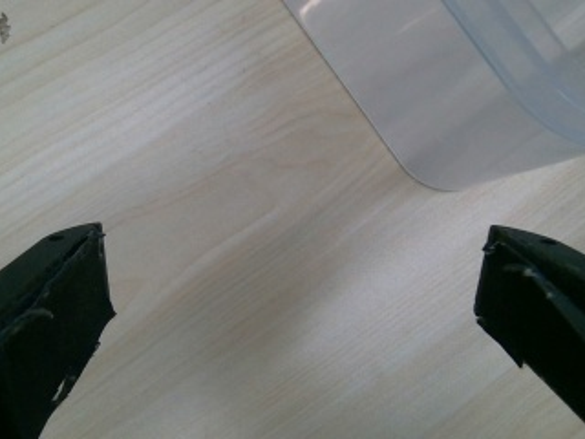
What's the depth to the point at (x=147, y=304)? Tell me briefly.
17.7 cm, roughly.
Depth reading at the point at (x=203, y=282)? Tell me briefly.
18.1 cm from the camera.
Please determine how far apart the point at (x=159, y=227) and the point at (x=269, y=385) are. Tell me briefly.
Somewhere around 8.8 cm.
Find the distance between the point at (x=381, y=288) and the camera. Tell me briefly.
Maybe 19.0 cm.
Distance of the point at (x=130, y=311) relative to the point at (x=461, y=246)? Tell me briefly.
roughly 15.8 cm
